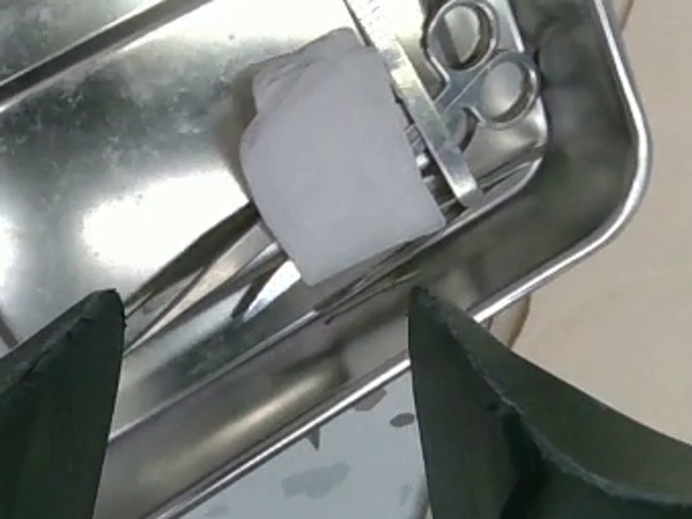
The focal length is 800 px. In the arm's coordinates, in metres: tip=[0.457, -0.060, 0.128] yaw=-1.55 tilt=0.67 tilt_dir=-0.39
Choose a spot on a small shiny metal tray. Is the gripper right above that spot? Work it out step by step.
Small shiny metal tray: at (9, 146)
Where the gripper would land: (174, 168)
Offset right in the image ≈ -0.048 m
Offset up in the image ≈ 0.010 m
Image right, in the arm's axes = (cos(yaw), sin(yaw)) = (cos(-1.55), sin(-1.55)) = (0.021, -1.000)
Image up, in the arm's axes = (-sin(yaw), cos(yaw)) = (1.000, 0.021)
Move = offset right × image right + offset up × image up = -0.048 × (0.021, -1.000) + 0.010 × (1.000, 0.021) = (0.009, 0.048) m
Goal = tip + move = (0.457, -0.060) + (0.009, 0.048) = (0.466, -0.012) m
Length of the move = √(0.009² + 0.048²) = 0.049 m
Lined up (within 0.02 m)? 0.049 ≥ 0.02, so no
